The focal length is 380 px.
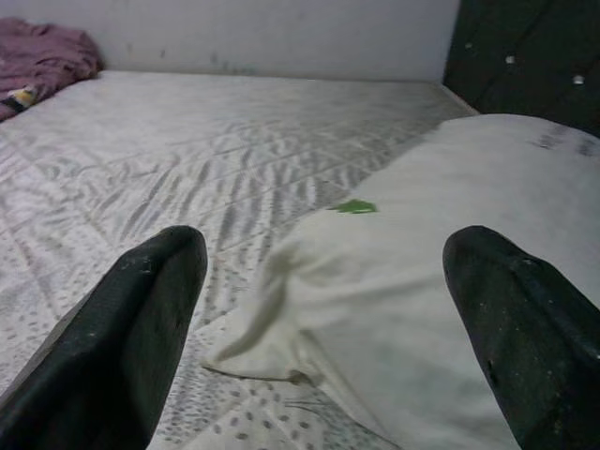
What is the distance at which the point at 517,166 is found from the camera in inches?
15.88

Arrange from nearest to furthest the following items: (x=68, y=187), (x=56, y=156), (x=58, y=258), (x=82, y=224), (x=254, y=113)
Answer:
(x=58, y=258), (x=82, y=224), (x=68, y=187), (x=56, y=156), (x=254, y=113)

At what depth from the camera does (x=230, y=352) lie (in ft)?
1.222

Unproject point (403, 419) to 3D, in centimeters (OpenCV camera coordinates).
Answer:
(7.8, 14.9, 28.9)

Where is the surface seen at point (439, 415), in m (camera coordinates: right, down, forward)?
(0.099, 0.138, 0.273)

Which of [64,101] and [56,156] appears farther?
[64,101]

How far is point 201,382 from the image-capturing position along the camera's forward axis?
0.362 m

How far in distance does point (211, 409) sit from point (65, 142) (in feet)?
2.408

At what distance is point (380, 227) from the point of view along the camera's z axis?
0.343 metres

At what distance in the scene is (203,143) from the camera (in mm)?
841

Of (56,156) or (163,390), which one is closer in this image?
(163,390)

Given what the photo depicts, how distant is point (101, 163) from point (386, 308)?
66.5 cm

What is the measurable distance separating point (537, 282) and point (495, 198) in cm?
31.5

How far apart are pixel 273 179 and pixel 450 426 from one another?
52.6 centimetres

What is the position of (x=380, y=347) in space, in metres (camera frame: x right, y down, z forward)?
(0.062, 0.098, 0.301)

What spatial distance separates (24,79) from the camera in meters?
1.100

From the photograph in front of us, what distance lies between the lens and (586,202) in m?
0.364

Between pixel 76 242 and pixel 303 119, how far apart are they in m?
0.644

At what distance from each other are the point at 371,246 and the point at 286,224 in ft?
0.903

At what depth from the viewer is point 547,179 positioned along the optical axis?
0.384 meters

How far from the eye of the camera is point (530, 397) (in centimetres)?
6.9

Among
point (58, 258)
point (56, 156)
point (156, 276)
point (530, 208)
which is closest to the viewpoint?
point (156, 276)

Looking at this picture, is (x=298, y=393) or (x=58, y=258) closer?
(x=298, y=393)
